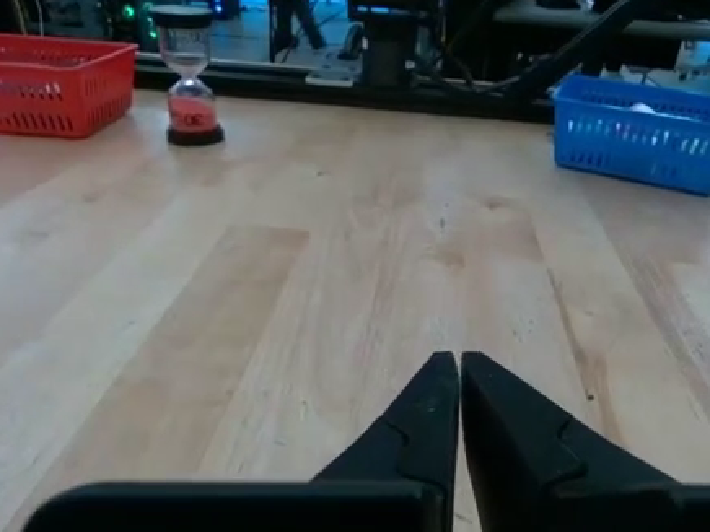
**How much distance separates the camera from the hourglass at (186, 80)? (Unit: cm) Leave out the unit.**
44.0

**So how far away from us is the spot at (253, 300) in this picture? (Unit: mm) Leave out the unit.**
263

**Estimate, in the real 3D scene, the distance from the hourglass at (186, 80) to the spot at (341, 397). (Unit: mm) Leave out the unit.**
333

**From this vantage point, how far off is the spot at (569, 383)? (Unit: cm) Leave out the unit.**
21.5

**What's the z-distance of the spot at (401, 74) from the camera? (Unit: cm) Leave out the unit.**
56.2

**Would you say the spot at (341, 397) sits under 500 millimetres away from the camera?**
Yes

